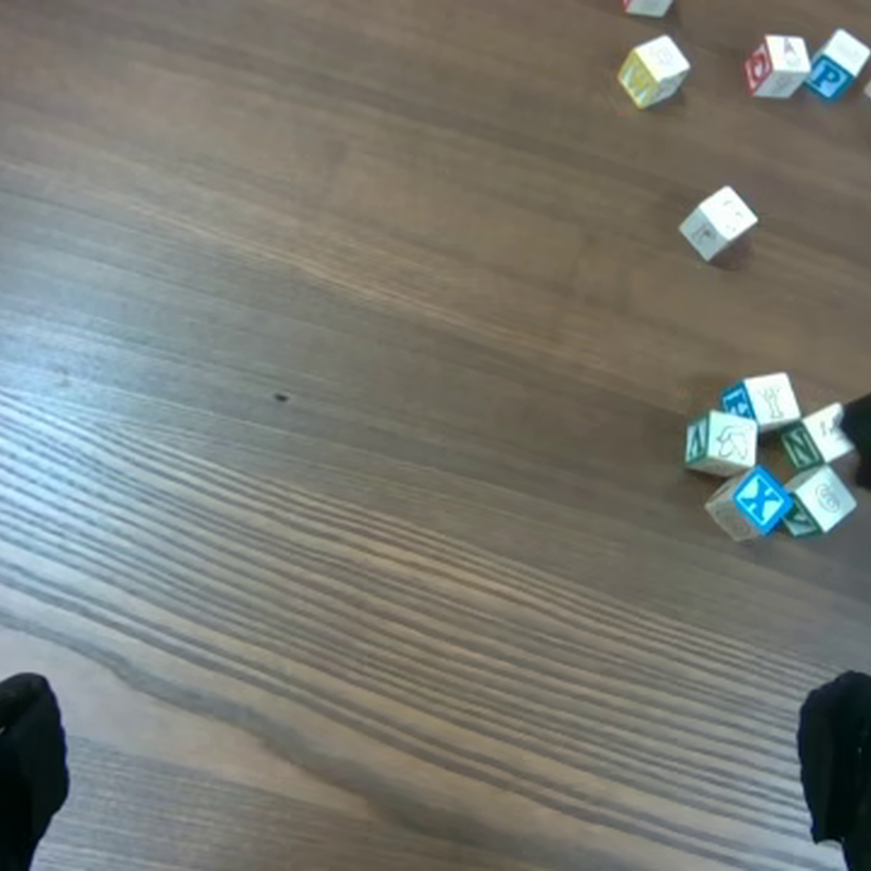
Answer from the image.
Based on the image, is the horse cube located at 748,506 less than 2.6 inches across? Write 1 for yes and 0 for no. 1
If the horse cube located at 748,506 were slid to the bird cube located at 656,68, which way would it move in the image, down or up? up
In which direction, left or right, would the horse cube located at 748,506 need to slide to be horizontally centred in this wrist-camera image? left
